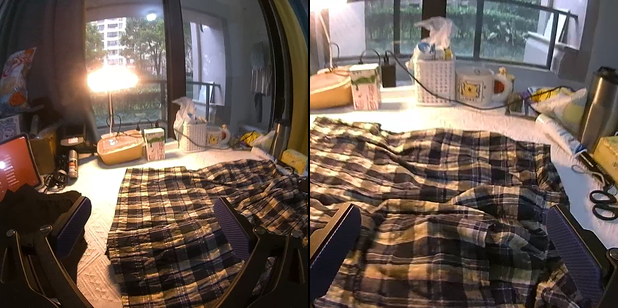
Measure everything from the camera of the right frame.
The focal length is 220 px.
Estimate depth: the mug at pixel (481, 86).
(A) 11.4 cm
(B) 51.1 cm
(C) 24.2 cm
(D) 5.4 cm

B

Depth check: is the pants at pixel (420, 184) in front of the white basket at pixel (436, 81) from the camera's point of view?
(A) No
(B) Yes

B

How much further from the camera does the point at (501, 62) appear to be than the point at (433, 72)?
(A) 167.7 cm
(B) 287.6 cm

A

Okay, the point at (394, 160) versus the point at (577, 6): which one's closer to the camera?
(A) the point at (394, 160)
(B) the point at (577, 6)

A

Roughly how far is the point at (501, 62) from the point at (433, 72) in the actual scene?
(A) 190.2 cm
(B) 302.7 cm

A

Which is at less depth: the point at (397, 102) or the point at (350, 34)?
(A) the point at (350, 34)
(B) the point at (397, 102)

B

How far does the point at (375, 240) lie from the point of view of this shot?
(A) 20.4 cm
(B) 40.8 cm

A

